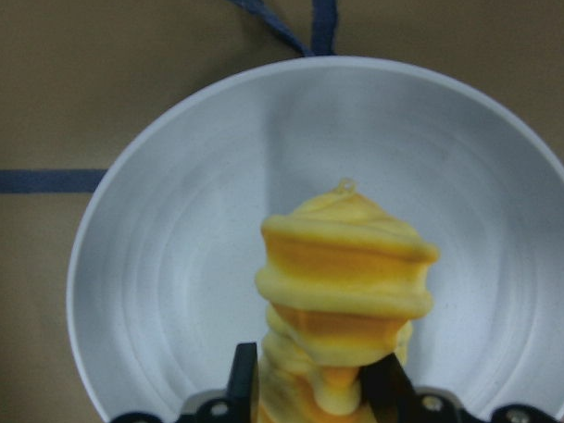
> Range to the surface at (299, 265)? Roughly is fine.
13 centimeters
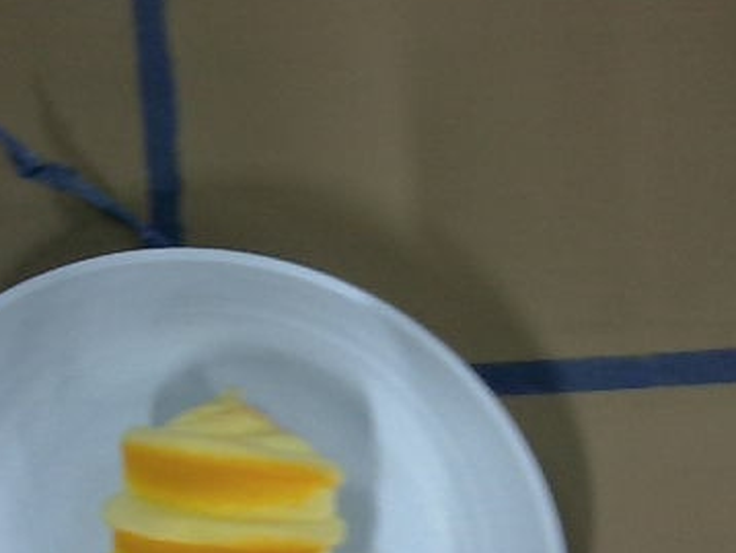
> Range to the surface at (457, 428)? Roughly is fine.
26 centimeters
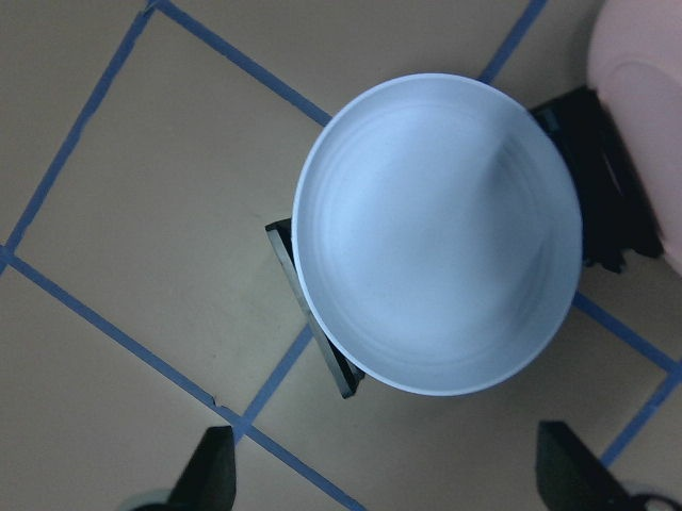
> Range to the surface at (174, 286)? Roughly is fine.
39 centimeters
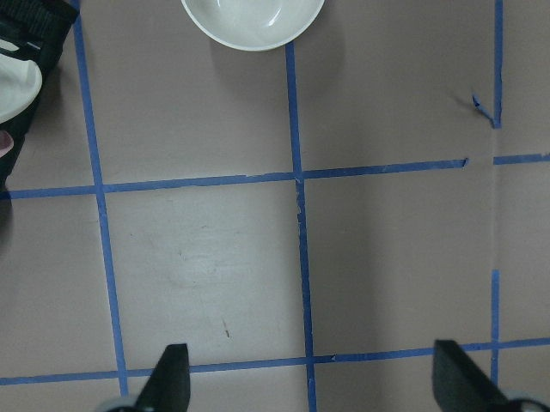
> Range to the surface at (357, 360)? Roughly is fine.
51 centimeters
